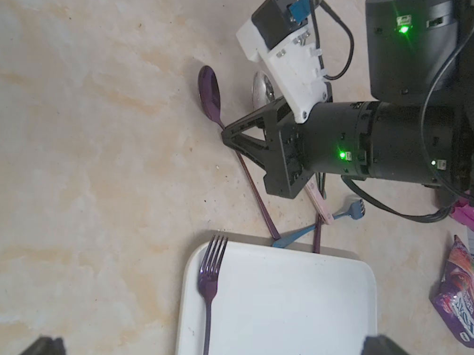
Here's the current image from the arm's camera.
how much left or right till im lined up with the purple spoon seen at <209, 93> -> To be in line with the purple spoon seen at <209, 93>, the fingertips should slide 1.4 cm to the right.
How far is the purple fork seen at <215, 248> from where the fingertips are? -> The Euclidean distance from the gripper fingertips to the purple fork seen at <215, 248> is 21.8 cm.
How far are the pincers' tips from the white tray seen at <294, 309>? -> The Euclidean distance from the gripper fingertips to the white tray seen at <294, 309> is 30.7 cm.
Tool tip moves 60 cm along its heading. Still short of the purple spoon seen at <209, 93> afterwards? -> no
